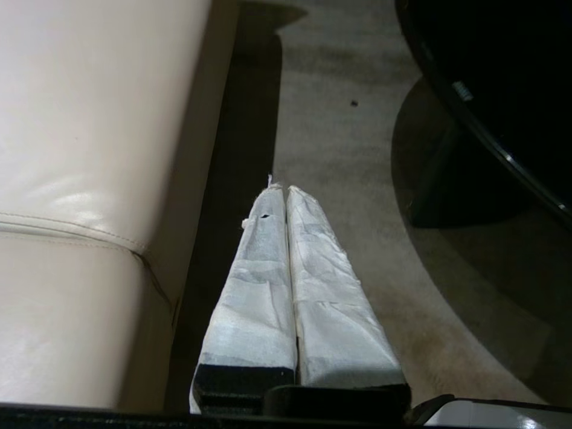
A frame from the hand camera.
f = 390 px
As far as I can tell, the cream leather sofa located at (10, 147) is 33.6 cm from the camera.
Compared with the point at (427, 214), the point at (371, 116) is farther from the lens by 19.2 cm.
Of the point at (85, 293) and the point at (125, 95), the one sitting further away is the point at (125, 95).
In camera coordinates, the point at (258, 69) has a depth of 103.7 cm.
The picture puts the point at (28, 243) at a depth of 29.6 cm.
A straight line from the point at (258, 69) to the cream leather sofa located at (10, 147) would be 79.1 cm long.
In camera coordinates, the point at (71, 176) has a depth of 33.0 cm.
